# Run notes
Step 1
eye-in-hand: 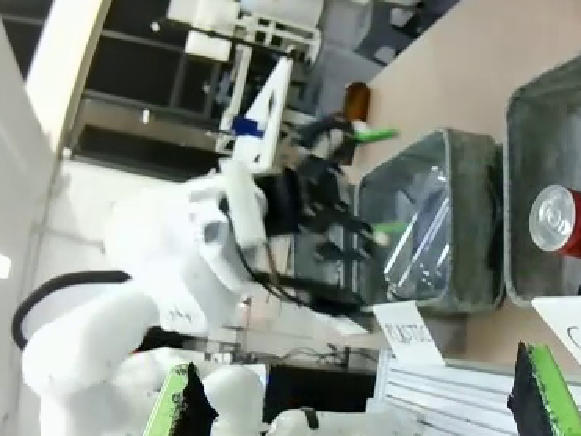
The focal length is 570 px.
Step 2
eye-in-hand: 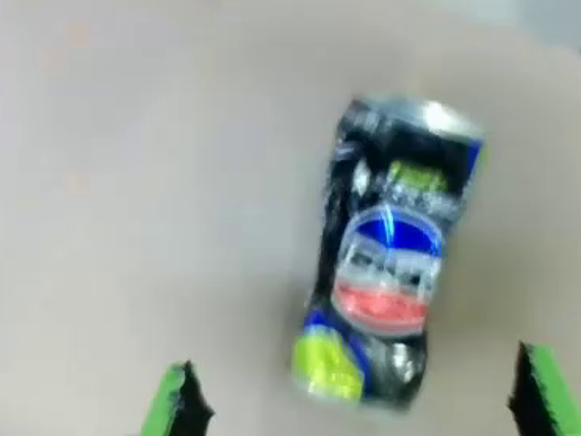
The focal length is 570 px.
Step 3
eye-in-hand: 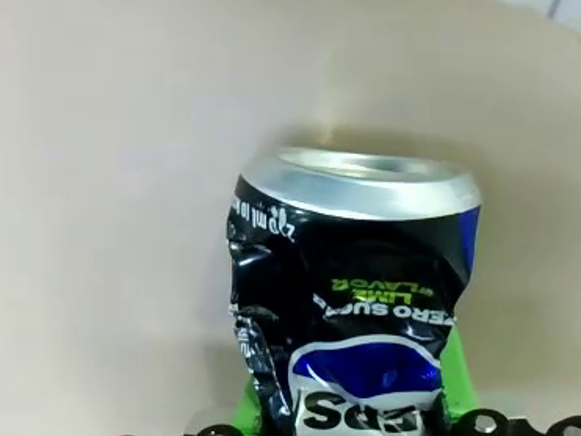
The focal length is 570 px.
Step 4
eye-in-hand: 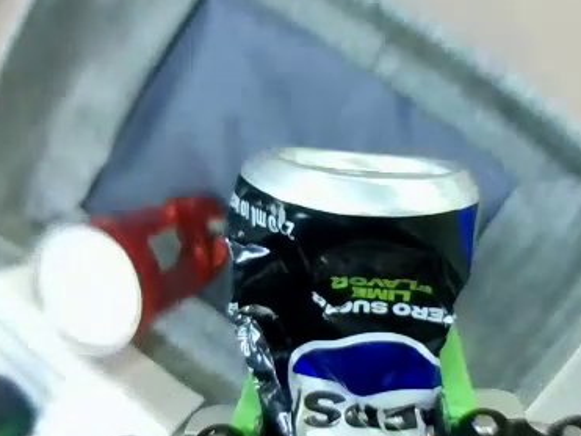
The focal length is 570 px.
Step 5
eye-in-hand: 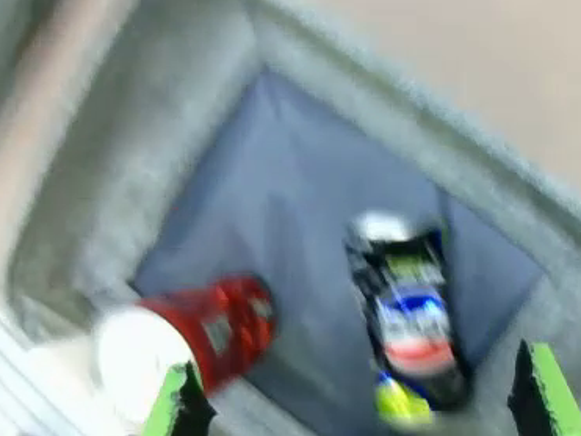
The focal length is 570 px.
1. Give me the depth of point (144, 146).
29 cm.
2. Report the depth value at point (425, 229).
27 cm.
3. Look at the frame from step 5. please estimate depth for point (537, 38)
26 cm.
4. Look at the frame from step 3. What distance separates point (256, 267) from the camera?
11 cm.
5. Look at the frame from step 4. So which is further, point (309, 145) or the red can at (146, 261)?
Point (309, 145).
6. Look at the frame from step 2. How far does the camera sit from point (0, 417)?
23 cm.
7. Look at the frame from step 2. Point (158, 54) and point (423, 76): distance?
10 cm.
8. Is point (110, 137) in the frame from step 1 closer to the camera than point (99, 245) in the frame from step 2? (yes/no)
No.
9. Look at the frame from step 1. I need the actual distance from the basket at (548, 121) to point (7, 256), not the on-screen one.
451 cm.
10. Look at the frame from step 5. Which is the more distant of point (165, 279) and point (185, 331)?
Point (165, 279).
